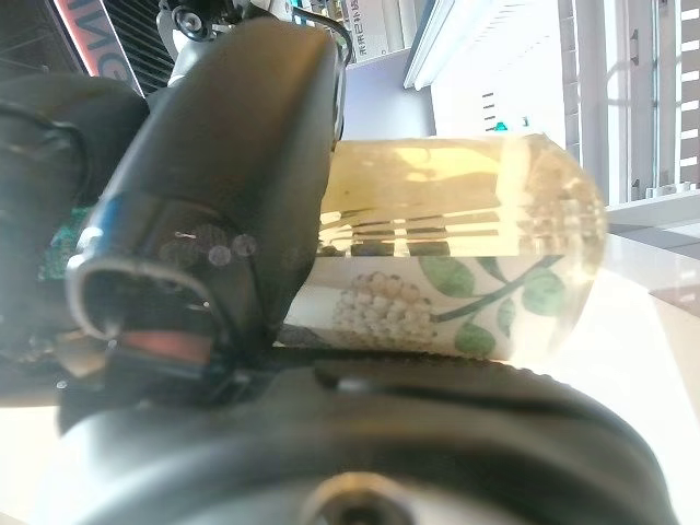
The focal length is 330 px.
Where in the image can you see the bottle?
(461,253)

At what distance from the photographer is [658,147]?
14.66 inches
